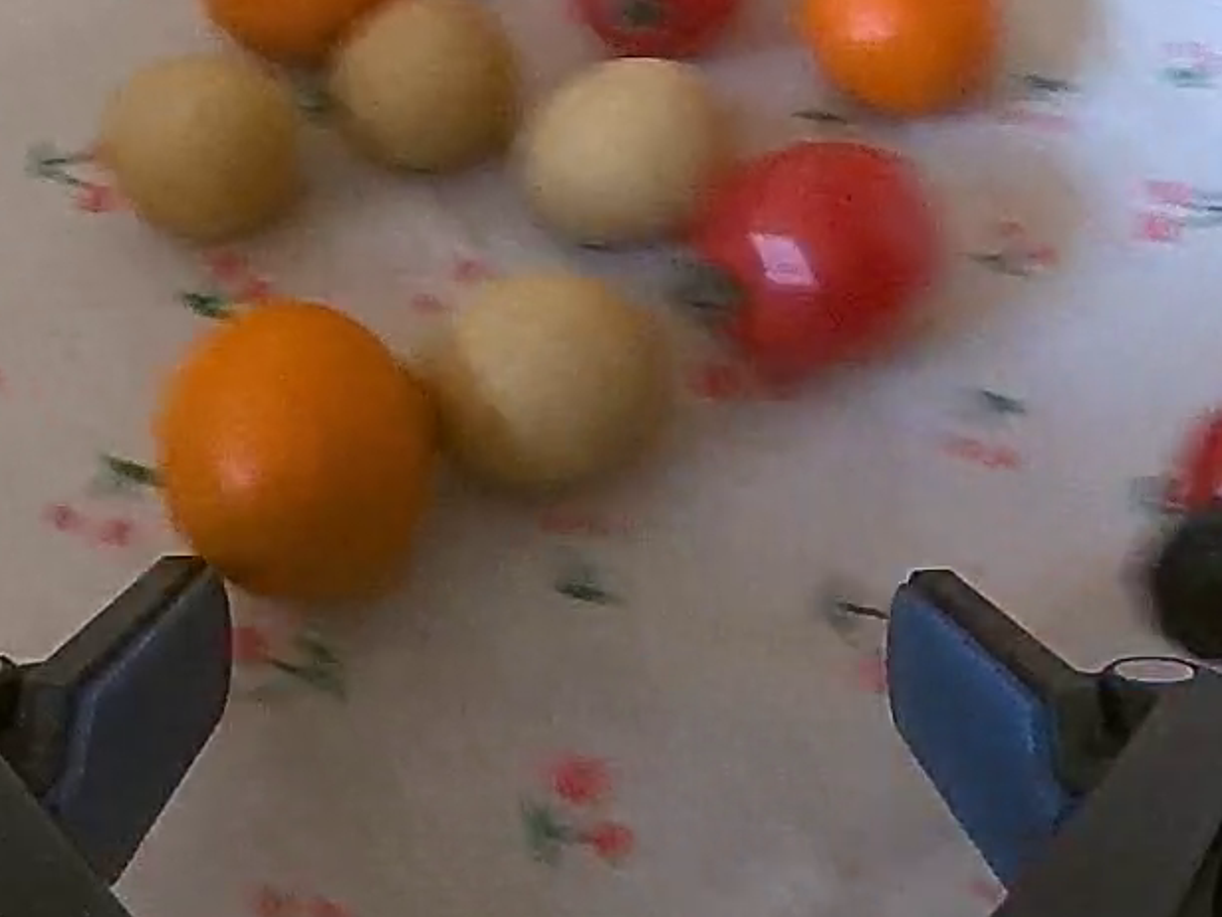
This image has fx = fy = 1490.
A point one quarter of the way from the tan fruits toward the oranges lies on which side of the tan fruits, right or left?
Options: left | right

left

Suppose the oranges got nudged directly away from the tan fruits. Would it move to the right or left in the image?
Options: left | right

left

